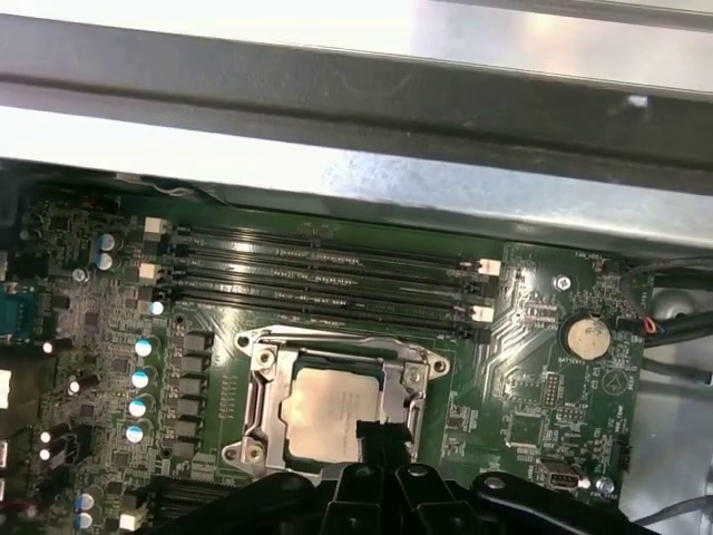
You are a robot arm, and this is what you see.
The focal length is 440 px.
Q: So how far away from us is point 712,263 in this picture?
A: 215 millimetres
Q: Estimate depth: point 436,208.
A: 60 millimetres
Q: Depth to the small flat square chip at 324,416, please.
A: 206 millimetres
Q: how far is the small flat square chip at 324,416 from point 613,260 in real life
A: 156 millimetres
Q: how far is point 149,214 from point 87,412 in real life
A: 103 millimetres
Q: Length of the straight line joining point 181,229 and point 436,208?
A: 172 millimetres
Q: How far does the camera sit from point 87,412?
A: 215 millimetres
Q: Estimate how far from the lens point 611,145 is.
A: 58 millimetres
